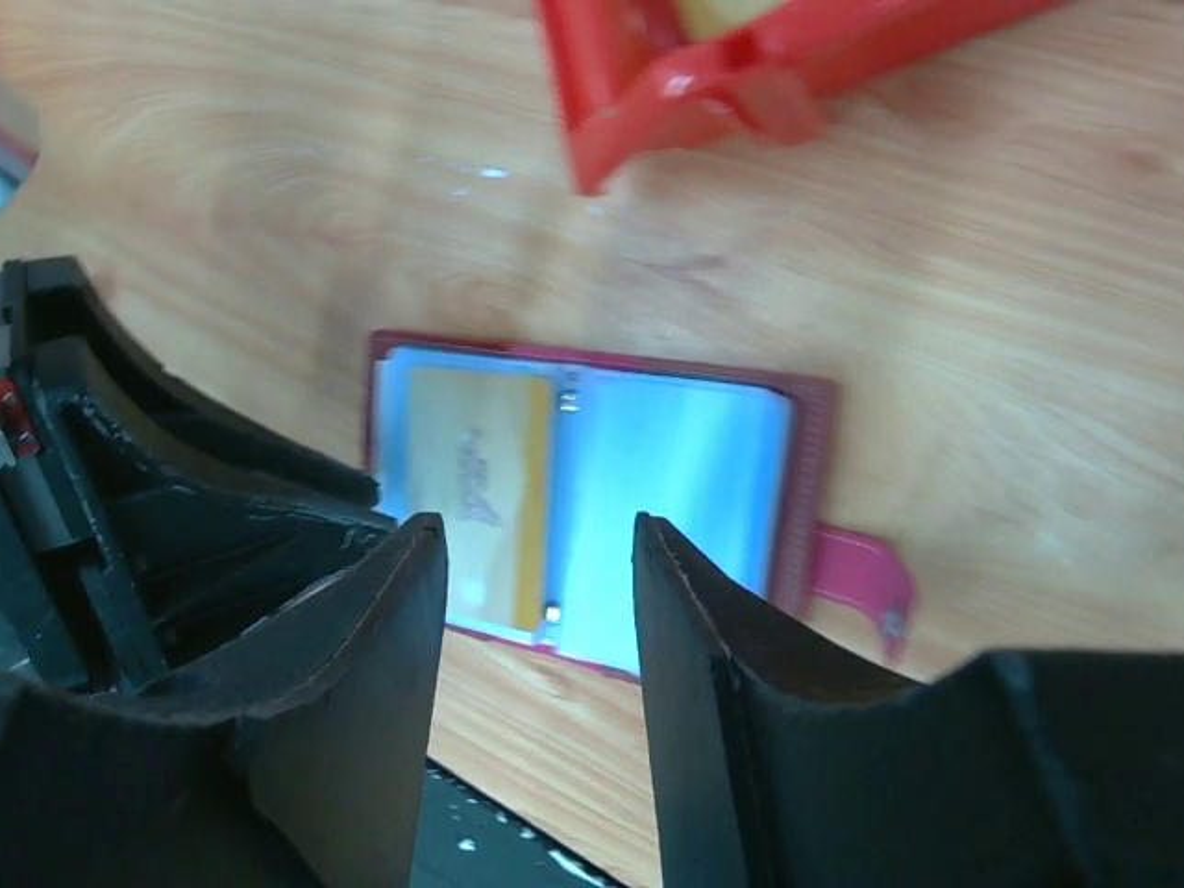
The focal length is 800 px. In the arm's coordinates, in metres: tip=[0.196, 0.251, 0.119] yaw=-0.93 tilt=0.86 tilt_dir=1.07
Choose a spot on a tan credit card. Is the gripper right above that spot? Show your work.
Tan credit card: at (483, 415)
Where the gripper would land: (668, 465)
Gap right in the image ≈ -0.063 m
Gap up in the image ≈ 0.012 m
Image right, in the arm's axes = (cos(yaw), sin(yaw)) = (cos(-0.93), sin(-0.93)) = (0.598, -0.802)
Image up, in the arm's axes = (-sin(yaw), cos(yaw)) = (0.802, 0.598)
Move = gap right × image right + gap up × image up = -0.063 × (0.598, -0.802) + 0.012 × (0.802, 0.598) = (-0.028, 0.058) m
New position = tip + move = (0.196, 0.251) + (-0.028, 0.058) = (0.168, 0.309) m
Distance to move = √((-0.028)² + 0.058²) = 0.064 m
Lined up (within 0.02 m)? 0.064 ≥ 0.02, so no
